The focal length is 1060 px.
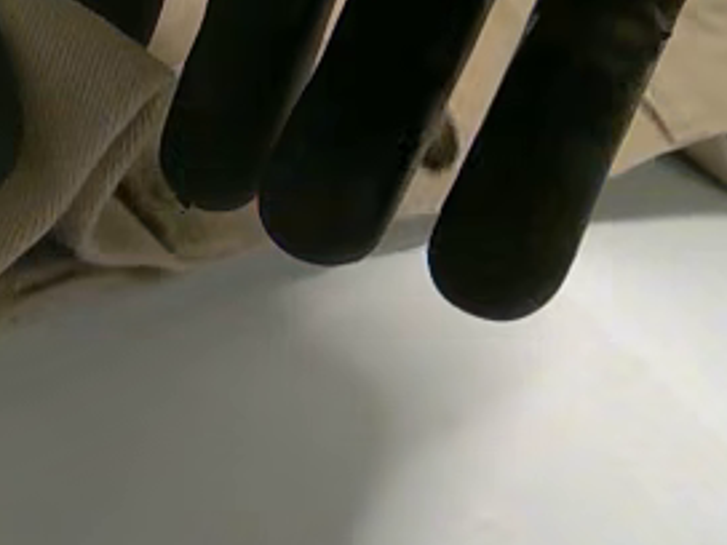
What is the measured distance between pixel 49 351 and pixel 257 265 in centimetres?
4.7

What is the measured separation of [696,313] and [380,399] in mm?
115

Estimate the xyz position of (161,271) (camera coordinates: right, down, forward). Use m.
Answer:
(-0.032, 0.000, 0.165)

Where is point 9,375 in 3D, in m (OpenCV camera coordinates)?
(-0.047, 0.014, 0.135)

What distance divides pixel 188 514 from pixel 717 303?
0.174m

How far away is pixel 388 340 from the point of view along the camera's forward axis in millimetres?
182

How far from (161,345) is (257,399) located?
0.053 feet

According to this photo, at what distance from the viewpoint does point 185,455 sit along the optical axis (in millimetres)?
140

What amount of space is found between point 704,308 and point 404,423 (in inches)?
4.72

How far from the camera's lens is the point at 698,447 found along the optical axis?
0.209 m

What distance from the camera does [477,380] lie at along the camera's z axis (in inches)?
7.33

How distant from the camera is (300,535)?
140 millimetres

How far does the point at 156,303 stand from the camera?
15.9 cm

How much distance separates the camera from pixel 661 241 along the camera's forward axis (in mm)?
282

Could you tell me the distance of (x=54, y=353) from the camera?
0.462 ft

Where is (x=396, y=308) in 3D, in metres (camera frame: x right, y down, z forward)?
(0.005, 0.006, 0.190)

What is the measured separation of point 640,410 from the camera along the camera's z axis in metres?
0.208
